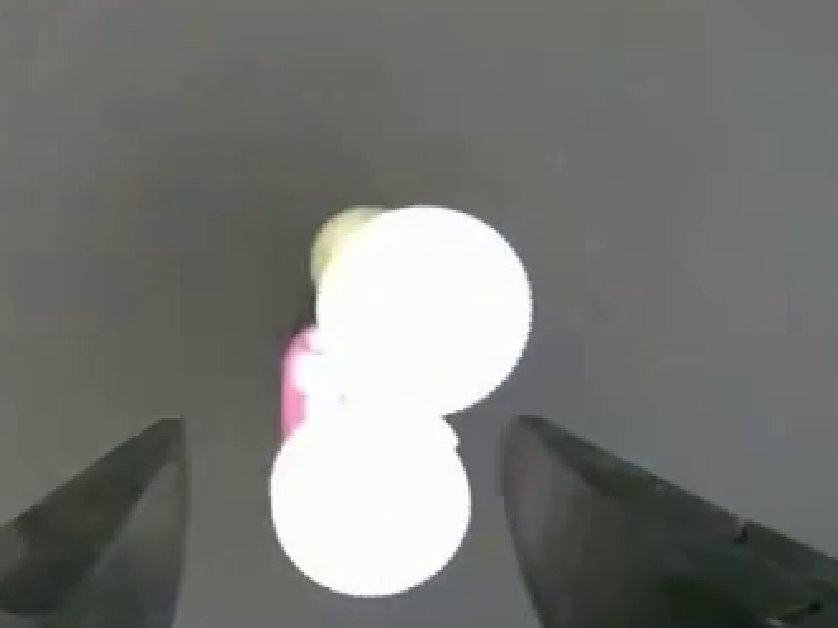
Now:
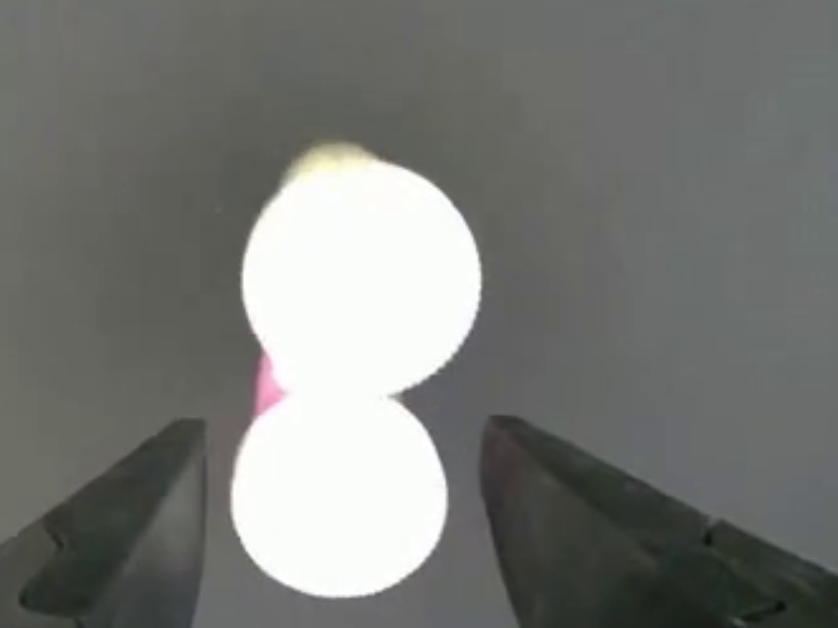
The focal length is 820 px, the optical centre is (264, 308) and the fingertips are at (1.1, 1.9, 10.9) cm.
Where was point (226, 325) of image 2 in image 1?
[250, 346]
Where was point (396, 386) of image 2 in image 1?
[450, 409]
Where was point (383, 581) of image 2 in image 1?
[407, 581]
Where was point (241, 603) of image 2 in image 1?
[266, 603]
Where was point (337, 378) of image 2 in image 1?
[390, 393]
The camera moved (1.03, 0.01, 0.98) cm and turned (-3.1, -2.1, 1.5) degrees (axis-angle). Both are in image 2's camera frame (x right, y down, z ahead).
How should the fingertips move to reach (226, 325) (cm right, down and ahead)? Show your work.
In image 1: (250, 346)
Lens distortion: small
Without the rotation = (250, 346) rotated by (3.1, 2.1, -1.5) degrees = (280, 302)
Disparity in x = 280 - 226 = 54 px
Pixels from centre = 280 - 264 = 16 px
Depth = (focal length * move right - pixels from centre * move ahead) / disparity = (820 * 1.03 - 16 * 0.98) / 54 = (844.6 - 15.68) / 54 = 828.92 / 54 = 15.4 cm
Right of the camera = (x - centre x) * depth / focal length = (226 - 264) * 15.4 / 820 = -0.7 cm
Down from the camera = (y - centre y) * depth / focal length = (325 - 308) * 15.4 / 820 = 0.3 cm
From the fingertips = (right, down, depth) - fingertips = (-0.7, 0.3, 15.4) - (1.1, 1.9, 10.9) = (-1.8, -1.6, 4.5) cm
Would the fingertips close on that exact spot? no
